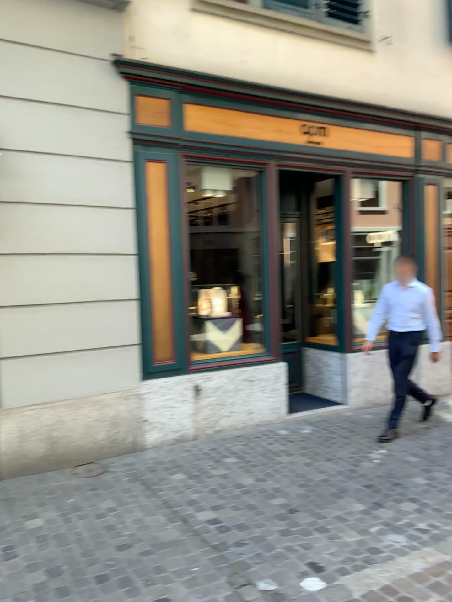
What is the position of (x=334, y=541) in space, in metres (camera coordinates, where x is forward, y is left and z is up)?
(2.98, -0.64, -1.43)

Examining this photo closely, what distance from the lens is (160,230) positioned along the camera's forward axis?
4.62m

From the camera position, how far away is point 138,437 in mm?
4520

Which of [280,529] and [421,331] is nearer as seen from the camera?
[280,529]

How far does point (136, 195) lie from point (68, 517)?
266 centimetres

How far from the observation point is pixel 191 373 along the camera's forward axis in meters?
4.84

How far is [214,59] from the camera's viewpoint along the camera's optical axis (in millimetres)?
4852

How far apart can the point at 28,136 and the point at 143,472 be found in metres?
2.82

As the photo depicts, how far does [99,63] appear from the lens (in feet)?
14.0

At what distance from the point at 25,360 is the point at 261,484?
6.83 feet

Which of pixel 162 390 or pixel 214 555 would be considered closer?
pixel 214 555

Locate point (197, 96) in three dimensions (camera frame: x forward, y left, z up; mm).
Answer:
(4738, 274, 1909)

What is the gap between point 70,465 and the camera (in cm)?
417

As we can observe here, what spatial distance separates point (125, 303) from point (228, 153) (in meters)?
1.80

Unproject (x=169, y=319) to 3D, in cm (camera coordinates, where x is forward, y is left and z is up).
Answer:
(469, 53, -19)

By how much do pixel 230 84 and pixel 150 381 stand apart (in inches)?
114

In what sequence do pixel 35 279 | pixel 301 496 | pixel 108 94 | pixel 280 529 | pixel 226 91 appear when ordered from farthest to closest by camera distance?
pixel 226 91 > pixel 108 94 > pixel 35 279 > pixel 301 496 > pixel 280 529

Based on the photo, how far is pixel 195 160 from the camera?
4871 mm

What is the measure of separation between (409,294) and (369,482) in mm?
1940

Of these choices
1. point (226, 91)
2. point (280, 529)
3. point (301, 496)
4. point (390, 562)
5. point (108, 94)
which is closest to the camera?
point (390, 562)

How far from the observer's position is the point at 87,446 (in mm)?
4258

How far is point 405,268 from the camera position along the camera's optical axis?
4.92 metres

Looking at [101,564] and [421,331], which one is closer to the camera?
[101,564]
